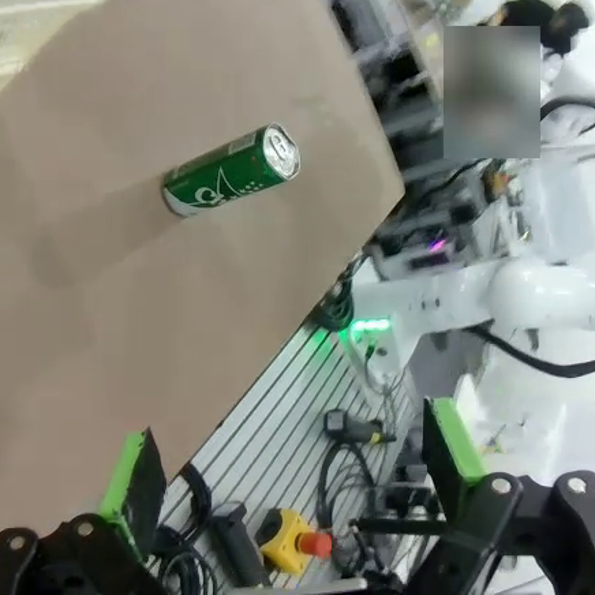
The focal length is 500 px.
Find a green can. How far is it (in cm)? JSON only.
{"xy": [264, 158], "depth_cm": 40.4}
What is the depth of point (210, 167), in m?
0.435
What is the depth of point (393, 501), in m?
0.935
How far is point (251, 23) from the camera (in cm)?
66.9
